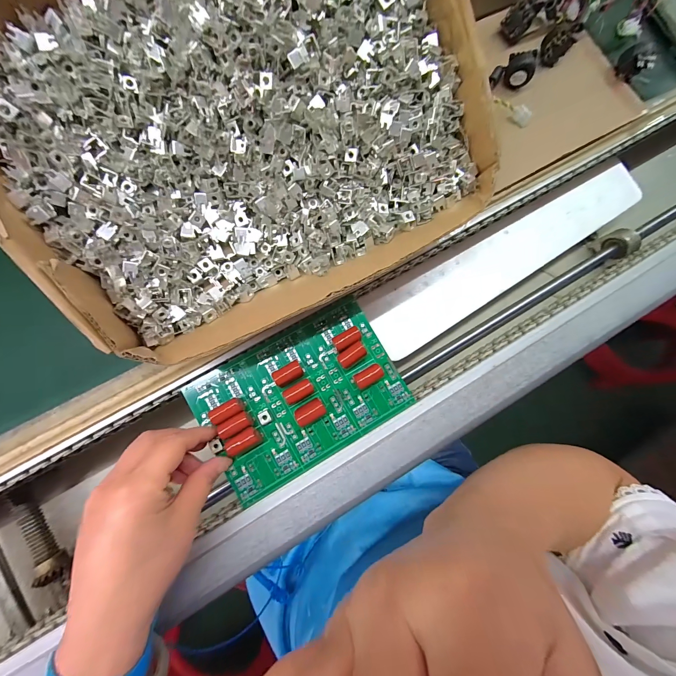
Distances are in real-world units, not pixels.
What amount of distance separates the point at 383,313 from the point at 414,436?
0.14 meters

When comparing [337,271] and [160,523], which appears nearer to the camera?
[160,523]

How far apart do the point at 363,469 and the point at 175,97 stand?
331mm

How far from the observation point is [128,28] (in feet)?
0.70

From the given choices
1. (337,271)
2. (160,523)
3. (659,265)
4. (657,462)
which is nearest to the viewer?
(160,523)

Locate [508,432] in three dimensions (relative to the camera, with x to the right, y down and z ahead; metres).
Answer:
(0.839, 0.468, 1.475)

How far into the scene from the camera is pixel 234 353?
0.28 metres

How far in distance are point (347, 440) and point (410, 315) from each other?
0.536 feet

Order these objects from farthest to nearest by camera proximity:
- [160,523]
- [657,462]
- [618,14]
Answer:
[657,462] → [618,14] → [160,523]

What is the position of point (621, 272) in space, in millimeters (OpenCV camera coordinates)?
(311, -72, 328)

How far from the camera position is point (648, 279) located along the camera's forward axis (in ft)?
1.04

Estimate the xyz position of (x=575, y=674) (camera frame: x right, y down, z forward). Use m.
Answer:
(0.063, 0.090, 0.080)

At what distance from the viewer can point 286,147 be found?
244 millimetres

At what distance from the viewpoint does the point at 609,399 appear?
3.712ft

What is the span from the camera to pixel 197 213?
251 millimetres

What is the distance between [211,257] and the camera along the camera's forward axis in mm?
256

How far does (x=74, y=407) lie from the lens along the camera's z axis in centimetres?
25.8

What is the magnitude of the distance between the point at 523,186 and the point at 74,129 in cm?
40.6

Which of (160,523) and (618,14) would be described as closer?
(160,523)

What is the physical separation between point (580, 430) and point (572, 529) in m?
1.38

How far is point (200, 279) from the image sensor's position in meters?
0.26

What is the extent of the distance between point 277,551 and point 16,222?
31.1 cm
